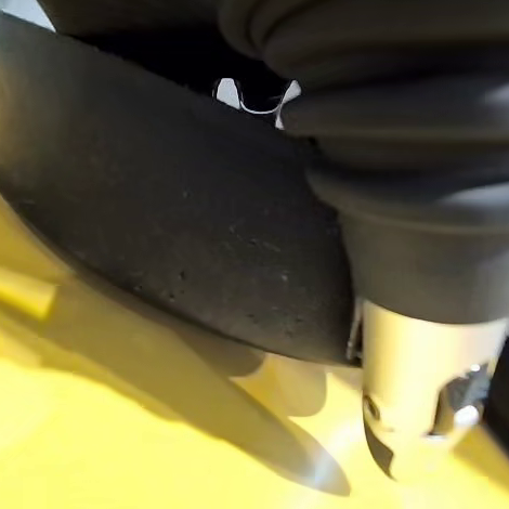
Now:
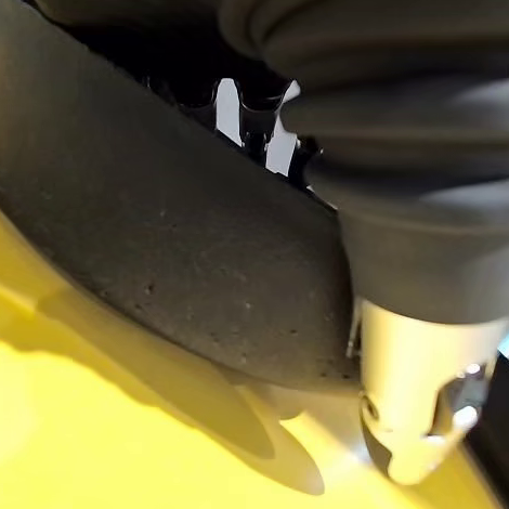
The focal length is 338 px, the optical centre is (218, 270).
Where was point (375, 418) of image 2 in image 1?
on the gripper
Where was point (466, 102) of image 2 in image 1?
on the gripper
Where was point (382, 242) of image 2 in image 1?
on the gripper
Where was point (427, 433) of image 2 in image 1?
on the gripper
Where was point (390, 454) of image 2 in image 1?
on the gripper
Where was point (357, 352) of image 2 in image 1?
on the gripper
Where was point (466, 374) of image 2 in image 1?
on the gripper
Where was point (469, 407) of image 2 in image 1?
on the gripper
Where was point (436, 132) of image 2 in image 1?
on the gripper
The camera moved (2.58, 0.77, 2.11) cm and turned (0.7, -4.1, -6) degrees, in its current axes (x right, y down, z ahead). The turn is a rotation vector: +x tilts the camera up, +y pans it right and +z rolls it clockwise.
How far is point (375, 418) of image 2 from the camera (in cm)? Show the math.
Match in image 1: it moves with the camera, so can't triangulate
Estimated depth ≈ 8.7 cm
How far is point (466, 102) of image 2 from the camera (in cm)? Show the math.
Match in image 1: it moves with the camera, so can't triangulate
Estimated depth ≈ 4.5 cm
